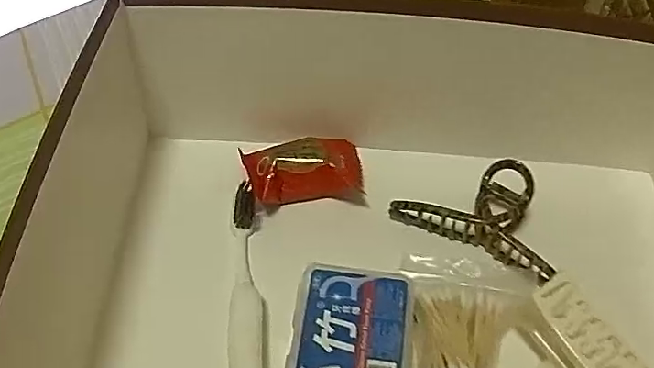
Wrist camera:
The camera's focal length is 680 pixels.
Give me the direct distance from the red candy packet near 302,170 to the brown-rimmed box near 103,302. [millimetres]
Approx. 131mm
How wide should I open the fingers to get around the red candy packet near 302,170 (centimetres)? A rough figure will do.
Approx. 4cm
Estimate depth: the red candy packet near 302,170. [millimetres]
Approx. 381mm
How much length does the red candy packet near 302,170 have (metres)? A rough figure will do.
Approx. 0.07m
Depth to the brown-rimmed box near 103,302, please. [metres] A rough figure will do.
Approx. 0.36m
